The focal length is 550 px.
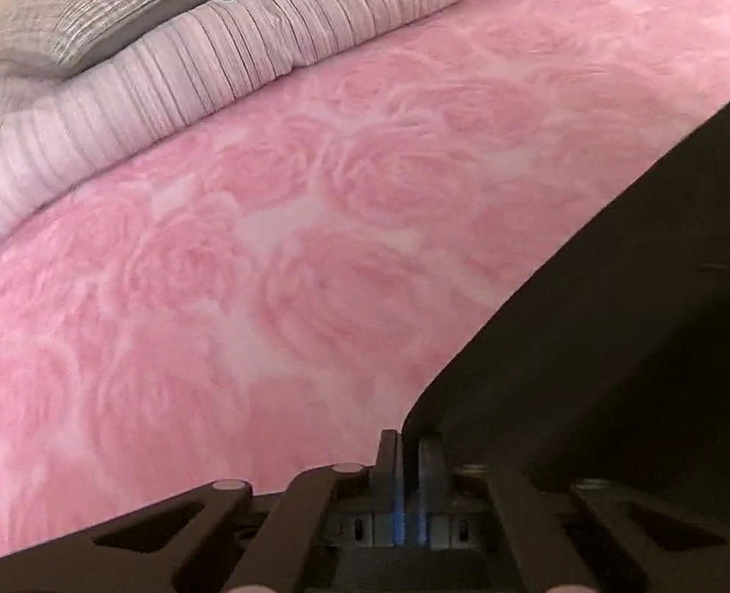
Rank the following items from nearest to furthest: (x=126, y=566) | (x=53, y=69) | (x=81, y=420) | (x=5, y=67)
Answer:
(x=126, y=566) → (x=81, y=420) → (x=53, y=69) → (x=5, y=67)

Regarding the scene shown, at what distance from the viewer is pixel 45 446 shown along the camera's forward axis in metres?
0.349

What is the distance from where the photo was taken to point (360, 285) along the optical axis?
15.20 inches

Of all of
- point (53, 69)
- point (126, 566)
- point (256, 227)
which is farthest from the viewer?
point (53, 69)

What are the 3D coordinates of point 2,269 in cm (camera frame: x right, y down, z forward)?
(-38.7, -3.1, 49.4)

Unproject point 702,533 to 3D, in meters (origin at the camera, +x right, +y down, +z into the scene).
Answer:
(0.052, 0.037, 0.069)

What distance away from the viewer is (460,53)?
56.1 cm

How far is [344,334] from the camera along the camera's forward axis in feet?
1.188

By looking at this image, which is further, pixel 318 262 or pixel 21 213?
pixel 21 213

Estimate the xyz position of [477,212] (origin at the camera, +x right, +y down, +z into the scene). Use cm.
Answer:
(8.5, -6.4, 40.9)

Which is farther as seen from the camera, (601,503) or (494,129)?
(494,129)

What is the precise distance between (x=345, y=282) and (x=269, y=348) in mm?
72

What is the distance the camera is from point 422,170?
1.475ft

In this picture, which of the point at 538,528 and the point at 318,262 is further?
the point at 318,262

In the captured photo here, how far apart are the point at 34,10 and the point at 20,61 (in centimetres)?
7.0

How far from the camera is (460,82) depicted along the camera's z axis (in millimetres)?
524

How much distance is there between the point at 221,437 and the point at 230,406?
0.022 m

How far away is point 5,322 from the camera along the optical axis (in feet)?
1.452

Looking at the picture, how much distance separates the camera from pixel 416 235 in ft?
1.330

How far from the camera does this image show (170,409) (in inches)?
13.75

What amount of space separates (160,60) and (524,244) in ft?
1.353

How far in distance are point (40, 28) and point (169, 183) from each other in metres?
0.294

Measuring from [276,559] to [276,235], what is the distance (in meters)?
0.379
